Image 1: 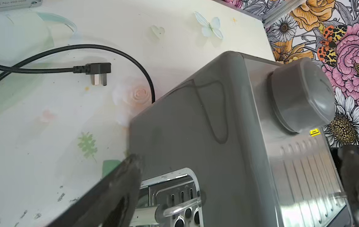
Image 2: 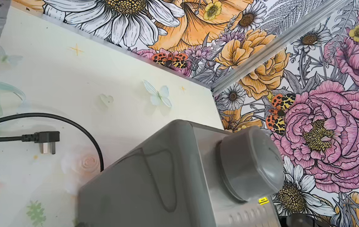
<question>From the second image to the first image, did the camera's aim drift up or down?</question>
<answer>down</answer>
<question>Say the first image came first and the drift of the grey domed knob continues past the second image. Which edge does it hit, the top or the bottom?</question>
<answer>the bottom</answer>
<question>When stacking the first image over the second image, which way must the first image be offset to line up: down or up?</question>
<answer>down</answer>
